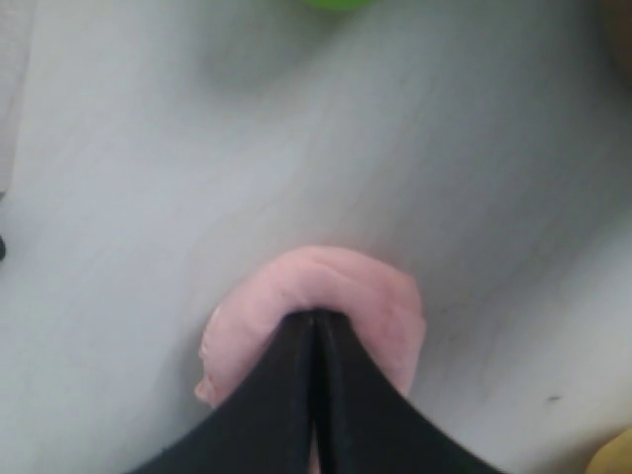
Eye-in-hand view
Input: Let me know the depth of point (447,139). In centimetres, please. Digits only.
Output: 11.7
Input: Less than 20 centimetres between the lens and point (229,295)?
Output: yes
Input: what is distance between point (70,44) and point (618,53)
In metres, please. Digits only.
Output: 0.122
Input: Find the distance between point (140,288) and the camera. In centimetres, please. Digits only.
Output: 11.9
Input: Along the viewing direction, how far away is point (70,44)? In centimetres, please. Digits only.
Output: 10.5
